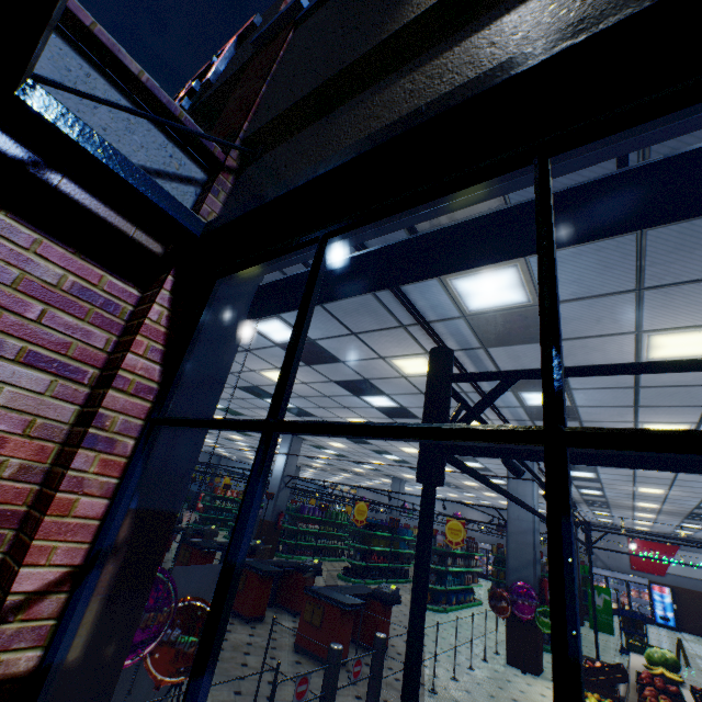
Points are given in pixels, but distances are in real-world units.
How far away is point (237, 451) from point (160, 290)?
2680cm

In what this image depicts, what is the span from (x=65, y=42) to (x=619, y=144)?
308 cm

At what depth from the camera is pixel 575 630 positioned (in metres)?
0.73

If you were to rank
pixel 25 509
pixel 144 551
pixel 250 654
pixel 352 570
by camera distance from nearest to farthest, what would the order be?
pixel 25 509
pixel 144 551
pixel 250 654
pixel 352 570

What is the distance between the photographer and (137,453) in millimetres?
2072

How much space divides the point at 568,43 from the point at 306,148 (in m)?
1.64

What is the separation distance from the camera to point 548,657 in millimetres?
9398

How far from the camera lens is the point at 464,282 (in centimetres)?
396

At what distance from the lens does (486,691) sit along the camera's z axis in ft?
21.1

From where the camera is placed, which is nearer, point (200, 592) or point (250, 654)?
point (200, 592)

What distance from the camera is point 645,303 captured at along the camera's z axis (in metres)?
3.70

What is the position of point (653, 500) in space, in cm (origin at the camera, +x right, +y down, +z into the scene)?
(1133, 562, 1316)

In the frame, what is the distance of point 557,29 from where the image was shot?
55.9 inches

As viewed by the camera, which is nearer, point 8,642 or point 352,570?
point 8,642

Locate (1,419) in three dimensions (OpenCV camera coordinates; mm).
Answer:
(-1826, 358, 1835)

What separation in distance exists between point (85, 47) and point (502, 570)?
80.1ft

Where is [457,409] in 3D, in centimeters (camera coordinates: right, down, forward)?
(73, 40, 241)

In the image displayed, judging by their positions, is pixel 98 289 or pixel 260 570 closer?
pixel 98 289

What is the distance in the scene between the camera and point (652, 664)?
614 centimetres

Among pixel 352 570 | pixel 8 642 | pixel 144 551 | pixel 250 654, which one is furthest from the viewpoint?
pixel 352 570

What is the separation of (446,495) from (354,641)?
20.9 m

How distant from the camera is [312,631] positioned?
6.39 m

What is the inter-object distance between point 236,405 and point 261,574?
227 inches
